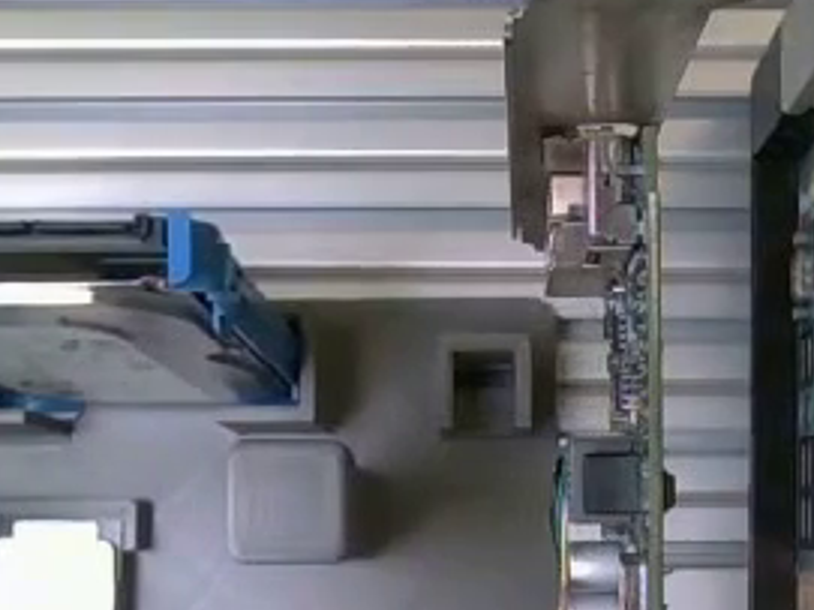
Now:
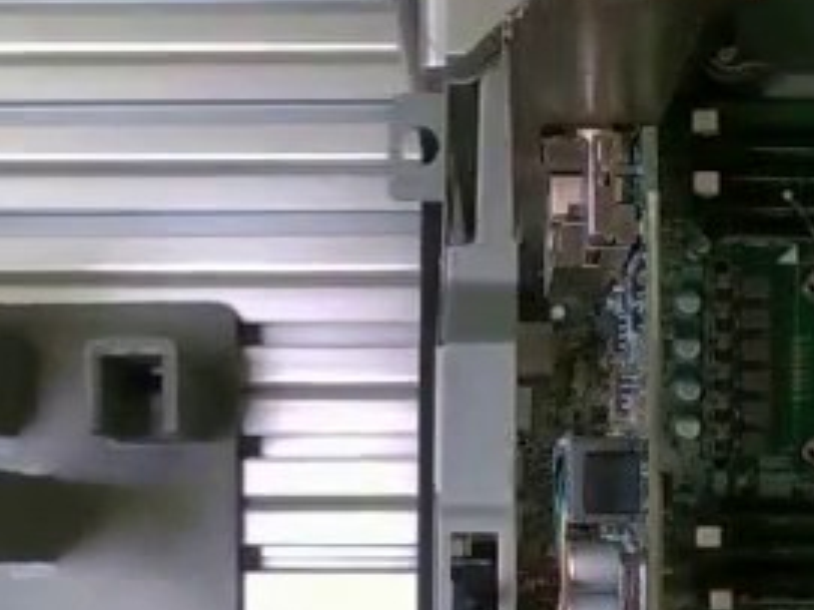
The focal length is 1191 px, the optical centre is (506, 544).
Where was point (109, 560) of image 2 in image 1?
[434, 555]
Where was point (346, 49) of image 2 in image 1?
hidden
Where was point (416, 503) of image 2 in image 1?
[745, 499]
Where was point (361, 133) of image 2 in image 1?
[679, 130]
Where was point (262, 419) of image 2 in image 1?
[580, 415]
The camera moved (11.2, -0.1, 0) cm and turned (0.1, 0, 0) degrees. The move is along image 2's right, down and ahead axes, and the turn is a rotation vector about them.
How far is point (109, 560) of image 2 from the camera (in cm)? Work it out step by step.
Match in image 1: (434, 555)
Lens distortion: small
Without the rotation = (434, 555) rotated by (-0.1, 0, 0) degrees = (434, 557)
Shift in x = 434 − 109 = 325 px
Pixels from centre = 434 − 506 = -72 px
Depth = (focal length × move right − pixels from centre × move ahead) ÷ shift = (1191 × 11.2 − (-72) × 0) ÷ 325 = (13339.2 − 0) ÷ 325 = 13339.2 ÷ 325 = 41.0 cm
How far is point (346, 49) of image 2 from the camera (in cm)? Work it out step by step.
Match in image 1: hidden, so can't triangulate
Depth ≈ 42.0 cm
